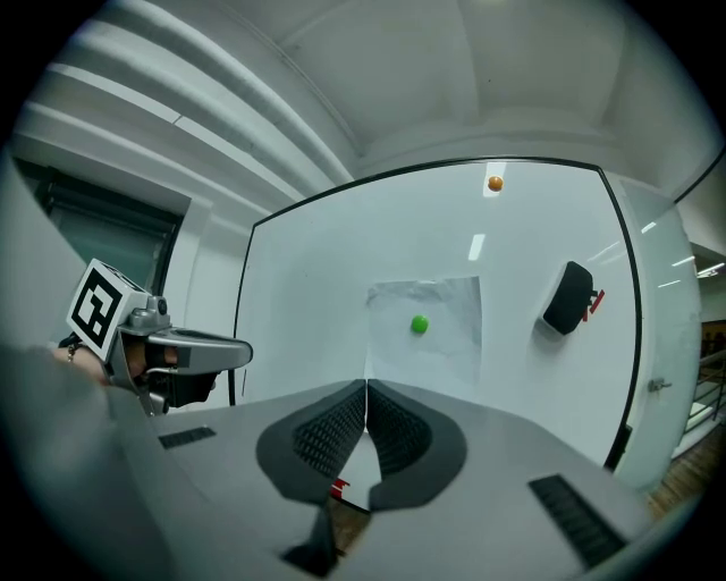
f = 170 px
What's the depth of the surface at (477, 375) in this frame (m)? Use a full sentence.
The range from the camera to the surface at (477, 375) is 0.242 metres.
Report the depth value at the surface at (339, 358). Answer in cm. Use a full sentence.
From the viewpoint of this photo, the surface at (339, 358) is 36.5 centimetres away.
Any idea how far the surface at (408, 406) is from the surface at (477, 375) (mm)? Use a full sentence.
The straight-line distance between the surface at (408, 406) and the surface at (477, 375) is 260 millimetres.
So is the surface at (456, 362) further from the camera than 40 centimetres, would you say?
No.
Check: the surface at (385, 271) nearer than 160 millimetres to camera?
No.
